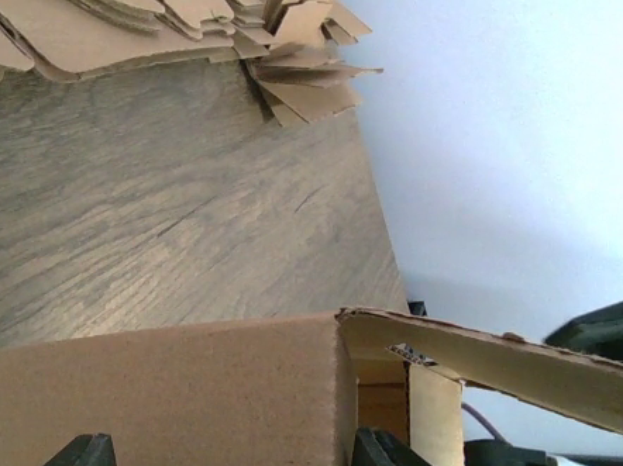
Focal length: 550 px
The distance between the lens and the box at (x=230, y=417) is 0.10 metres.
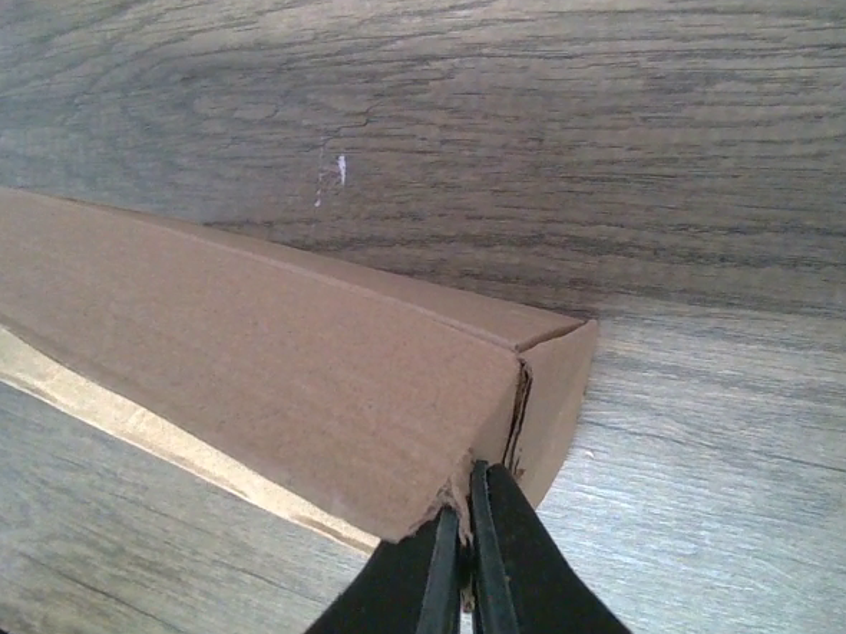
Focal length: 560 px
The distance between the lens and the paper box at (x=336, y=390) is 0.09 metres.
